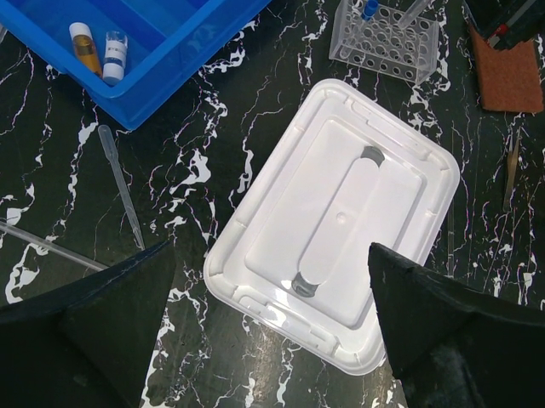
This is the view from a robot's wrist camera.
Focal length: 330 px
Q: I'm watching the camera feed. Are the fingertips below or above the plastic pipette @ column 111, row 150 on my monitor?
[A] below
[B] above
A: A
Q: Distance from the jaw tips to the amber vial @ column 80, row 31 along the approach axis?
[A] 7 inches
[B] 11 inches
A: B
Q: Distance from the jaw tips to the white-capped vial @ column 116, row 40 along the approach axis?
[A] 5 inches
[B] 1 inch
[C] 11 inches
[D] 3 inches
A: C
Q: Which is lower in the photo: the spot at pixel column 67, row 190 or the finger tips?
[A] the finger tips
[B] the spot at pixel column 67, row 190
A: A
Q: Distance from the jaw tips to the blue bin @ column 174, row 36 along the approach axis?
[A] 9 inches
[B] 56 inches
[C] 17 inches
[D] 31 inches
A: A
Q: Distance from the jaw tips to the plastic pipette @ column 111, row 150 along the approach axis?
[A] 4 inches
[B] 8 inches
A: B
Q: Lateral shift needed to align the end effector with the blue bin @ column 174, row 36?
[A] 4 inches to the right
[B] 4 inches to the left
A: B
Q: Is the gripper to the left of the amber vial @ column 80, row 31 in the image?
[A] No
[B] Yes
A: A
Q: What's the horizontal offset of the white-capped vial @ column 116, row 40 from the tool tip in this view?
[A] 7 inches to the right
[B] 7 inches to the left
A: B
